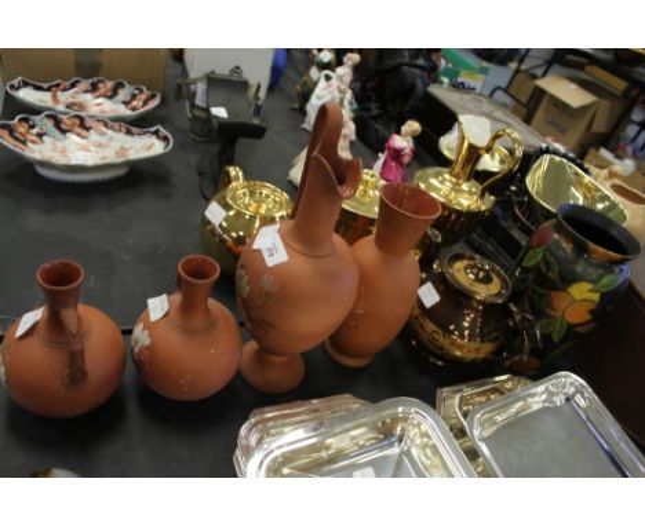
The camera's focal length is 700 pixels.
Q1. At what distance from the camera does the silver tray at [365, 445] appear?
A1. 28.2 in

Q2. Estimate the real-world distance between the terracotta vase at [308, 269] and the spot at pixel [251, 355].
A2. 6.9 in

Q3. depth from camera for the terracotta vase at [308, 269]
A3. 26.4 in

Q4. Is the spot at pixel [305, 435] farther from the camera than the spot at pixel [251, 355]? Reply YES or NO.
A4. NO

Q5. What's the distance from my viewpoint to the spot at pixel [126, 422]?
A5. 28.7 in

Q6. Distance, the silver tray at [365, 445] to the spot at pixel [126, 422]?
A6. 9.9 in

